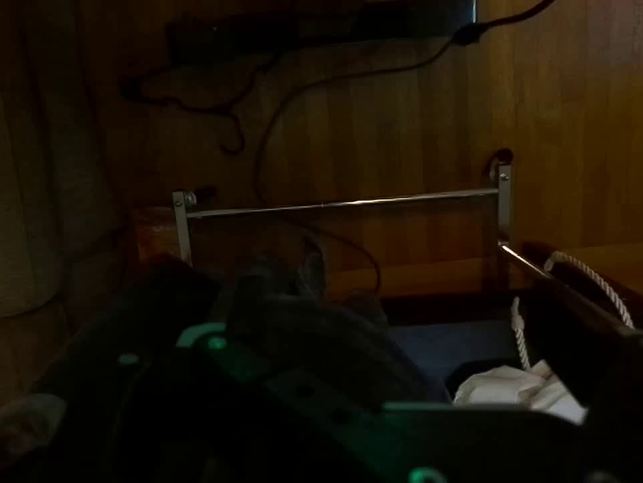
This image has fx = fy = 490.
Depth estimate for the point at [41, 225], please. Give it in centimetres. Approximately 83.7 cm.
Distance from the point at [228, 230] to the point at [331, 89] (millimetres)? Approximately 399 mm.
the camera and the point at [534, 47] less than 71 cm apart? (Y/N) N
